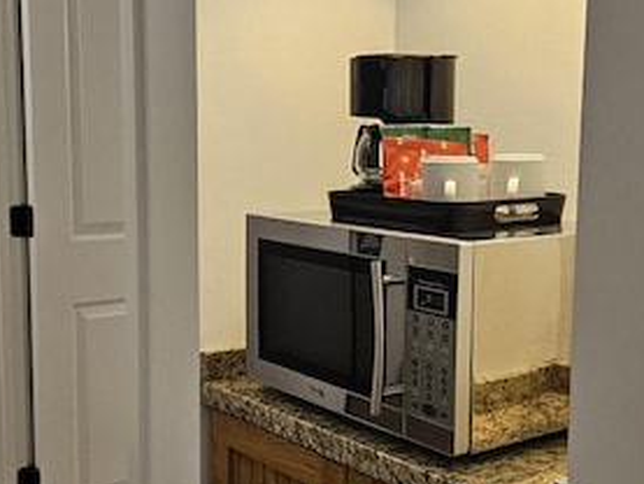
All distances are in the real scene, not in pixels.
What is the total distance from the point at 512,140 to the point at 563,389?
1.54 feet

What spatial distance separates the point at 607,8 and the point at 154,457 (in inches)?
49.3

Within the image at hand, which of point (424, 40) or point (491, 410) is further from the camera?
point (424, 40)

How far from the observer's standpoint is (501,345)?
52.3 inches

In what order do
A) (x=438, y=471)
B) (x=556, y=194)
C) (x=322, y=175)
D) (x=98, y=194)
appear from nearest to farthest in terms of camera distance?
1. (x=438, y=471)
2. (x=556, y=194)
3. (x=322, y=175)
4. (x=98, y=194)

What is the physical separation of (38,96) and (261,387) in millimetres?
1255

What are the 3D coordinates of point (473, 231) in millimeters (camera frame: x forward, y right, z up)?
(1347, 205, 14)

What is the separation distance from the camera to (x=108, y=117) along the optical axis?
2.70 metres

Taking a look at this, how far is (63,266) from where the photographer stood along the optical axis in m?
2.67

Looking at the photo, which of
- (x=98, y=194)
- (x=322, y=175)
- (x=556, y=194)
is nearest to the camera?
(x=556, y=194)

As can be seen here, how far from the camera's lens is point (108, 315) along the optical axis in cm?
276

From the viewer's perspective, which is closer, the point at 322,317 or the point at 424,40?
the point at 322,317

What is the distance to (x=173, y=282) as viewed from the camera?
5.80ft

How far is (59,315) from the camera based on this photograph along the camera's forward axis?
267cm

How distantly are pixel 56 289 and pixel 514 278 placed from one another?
1651mm

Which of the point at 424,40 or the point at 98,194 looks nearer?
the point at 424,40

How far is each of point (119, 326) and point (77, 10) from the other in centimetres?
88

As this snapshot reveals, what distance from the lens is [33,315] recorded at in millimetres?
2644

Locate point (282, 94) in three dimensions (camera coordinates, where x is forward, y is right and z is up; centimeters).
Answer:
(177, -7, 26)

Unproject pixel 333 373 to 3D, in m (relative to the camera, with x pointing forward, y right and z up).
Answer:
(1.47, 0.02, -0.20)

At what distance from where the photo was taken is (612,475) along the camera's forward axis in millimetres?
1012

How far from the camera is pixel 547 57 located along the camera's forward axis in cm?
167

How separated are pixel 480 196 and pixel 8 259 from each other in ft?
5.27
